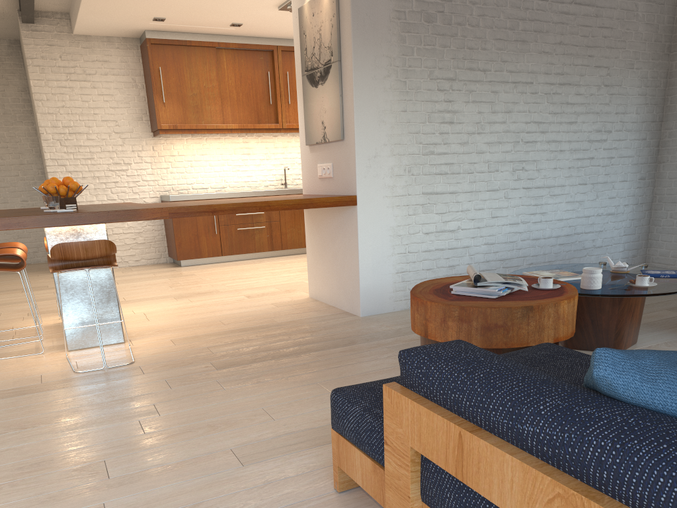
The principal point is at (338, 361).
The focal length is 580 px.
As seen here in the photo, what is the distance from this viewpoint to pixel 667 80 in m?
5.36

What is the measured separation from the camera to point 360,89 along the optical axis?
4.04 meters

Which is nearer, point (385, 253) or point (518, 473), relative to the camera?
point (518, 473)

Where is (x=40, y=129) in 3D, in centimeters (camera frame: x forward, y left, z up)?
(701, 362, 282)

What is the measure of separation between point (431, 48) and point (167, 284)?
364cm

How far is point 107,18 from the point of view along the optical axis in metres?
6.34

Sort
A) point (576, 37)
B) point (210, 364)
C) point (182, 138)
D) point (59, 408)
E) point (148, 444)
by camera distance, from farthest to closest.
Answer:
point (182, 138) > point (576, 37) > point (210, 364) > point (59, 408) > point (148, 444)

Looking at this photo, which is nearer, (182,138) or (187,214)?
(187,214)

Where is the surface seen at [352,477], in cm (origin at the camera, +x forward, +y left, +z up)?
(189, -5, -38)

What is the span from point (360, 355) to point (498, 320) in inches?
42.1

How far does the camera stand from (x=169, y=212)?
12.1ft

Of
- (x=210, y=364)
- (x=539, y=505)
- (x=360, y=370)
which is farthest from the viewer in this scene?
(x=210, y=364)

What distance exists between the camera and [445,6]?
4177mm

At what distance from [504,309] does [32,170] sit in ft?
26.8

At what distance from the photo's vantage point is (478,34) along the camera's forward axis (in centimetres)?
436

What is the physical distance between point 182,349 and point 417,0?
9.67 ft

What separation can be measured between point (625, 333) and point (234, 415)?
7.51ft

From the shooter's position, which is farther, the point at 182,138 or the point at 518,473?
the point at 182,138

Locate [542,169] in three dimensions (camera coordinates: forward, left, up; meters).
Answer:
(4.96, -1.76, 1.66)

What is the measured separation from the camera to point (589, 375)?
1.13m

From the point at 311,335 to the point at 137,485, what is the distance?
6.87 ft

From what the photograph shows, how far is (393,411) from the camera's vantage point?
149 cm

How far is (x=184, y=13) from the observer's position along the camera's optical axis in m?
6.27
